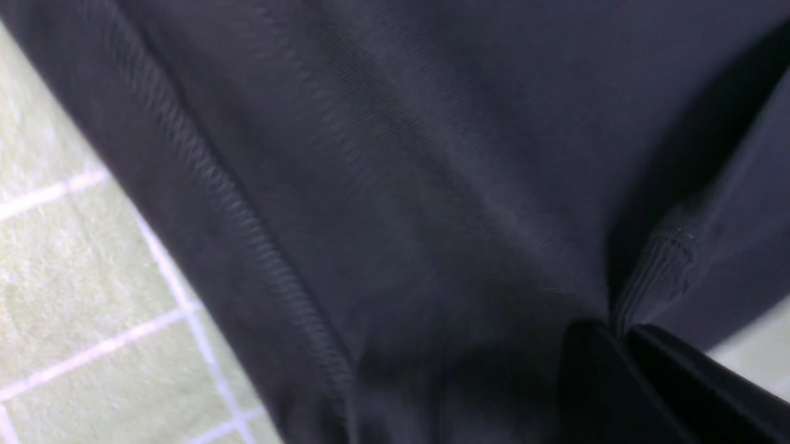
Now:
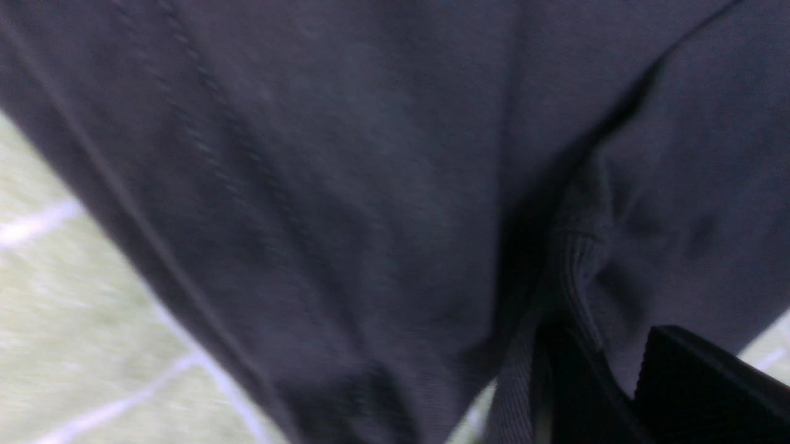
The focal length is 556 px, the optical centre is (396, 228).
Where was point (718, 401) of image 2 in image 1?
on the gripper
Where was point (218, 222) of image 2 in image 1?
[259, 325]
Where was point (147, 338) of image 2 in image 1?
[209, 407]
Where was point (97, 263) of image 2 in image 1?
[184, 352]
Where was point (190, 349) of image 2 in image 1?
[236, 416]
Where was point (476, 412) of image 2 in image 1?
out of view
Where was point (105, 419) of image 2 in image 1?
out of view
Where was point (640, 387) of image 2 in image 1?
on the gripper
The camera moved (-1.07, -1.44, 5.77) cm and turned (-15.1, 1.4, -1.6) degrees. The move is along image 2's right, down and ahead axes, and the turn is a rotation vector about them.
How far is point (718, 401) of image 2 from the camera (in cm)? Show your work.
Same point in image 1: it moves with the camera, so can't triangulate
Estimated depth ≈ 9.1 cm
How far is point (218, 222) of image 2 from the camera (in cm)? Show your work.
Same point in image 1: (259, 325)
Lens distortion: small
With the camera's turn undone = (259, 325) rotated by (15.1, -1.4, 1.6) degrees = (245, 173)
Parallax in y = 173 − 222 = -49 px
Pixels from centre = 173 − 228 = -55 px
Depth = (focal length × move down − pixels from centre × move ahead) ÷ parallax = (556 × (-1.44) − (-55) × 5.77) ÷ (-49) = (-800.64 − (-317.35)) ÷ (-49) = -483.29 ÷ (-49) = 9.9 cm
